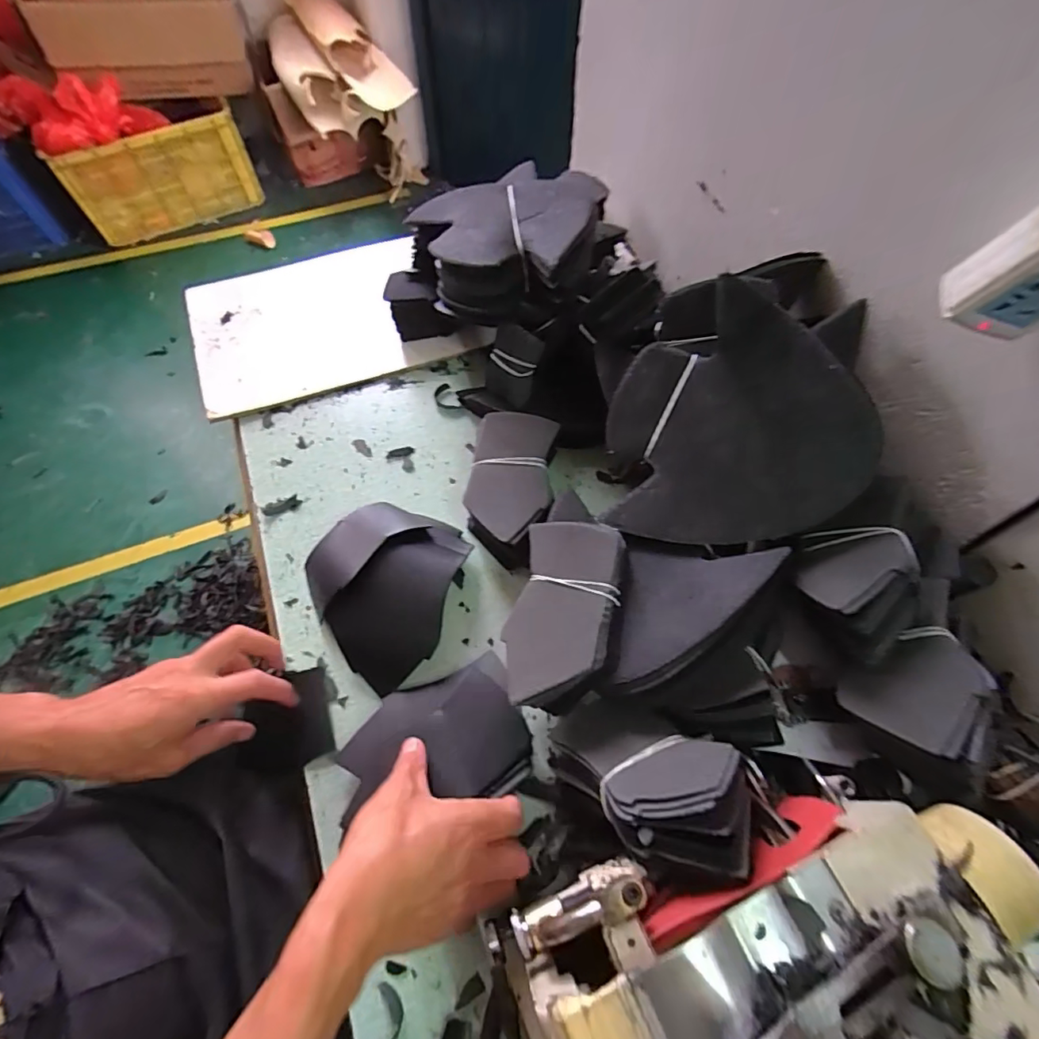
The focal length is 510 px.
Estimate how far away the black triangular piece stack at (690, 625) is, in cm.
39.5
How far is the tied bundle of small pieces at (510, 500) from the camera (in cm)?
50.6
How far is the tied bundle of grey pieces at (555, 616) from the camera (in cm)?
40.7
